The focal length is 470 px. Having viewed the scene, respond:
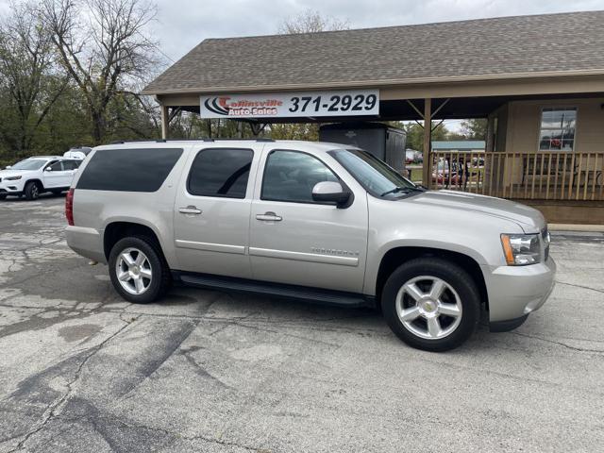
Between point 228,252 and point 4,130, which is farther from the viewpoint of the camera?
point 4,130

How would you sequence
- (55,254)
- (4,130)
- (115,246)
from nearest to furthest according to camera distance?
(115,246) < (55,254) < (4,130)

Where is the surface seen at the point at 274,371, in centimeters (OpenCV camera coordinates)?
(-22, 112, 360)

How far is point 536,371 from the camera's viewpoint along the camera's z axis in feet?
11.7

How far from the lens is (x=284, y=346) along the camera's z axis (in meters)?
4.05

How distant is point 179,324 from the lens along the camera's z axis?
15.1 feet

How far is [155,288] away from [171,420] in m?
2.34

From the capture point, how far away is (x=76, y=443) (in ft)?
8.86

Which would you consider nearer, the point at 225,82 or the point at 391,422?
the point at 391,422

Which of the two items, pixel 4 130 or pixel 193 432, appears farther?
pixel 4 130

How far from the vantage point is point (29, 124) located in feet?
83.8

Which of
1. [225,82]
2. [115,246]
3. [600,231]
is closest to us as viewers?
[115,246]

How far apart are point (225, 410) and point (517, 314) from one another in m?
2.35

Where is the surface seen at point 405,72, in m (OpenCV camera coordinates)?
(2.45, -3.66, 11.02)

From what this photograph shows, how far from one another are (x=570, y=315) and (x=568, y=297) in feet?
2.25

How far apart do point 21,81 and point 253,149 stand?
26055 millimetres

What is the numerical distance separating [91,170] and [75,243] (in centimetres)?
88

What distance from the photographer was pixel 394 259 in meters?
4.11

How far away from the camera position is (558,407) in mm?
3059

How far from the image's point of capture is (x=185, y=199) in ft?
15.6

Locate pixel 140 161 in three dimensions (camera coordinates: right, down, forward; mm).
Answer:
(-1784, -713, 5129)

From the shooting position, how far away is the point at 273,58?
13.8 metres

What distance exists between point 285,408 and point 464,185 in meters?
8.96
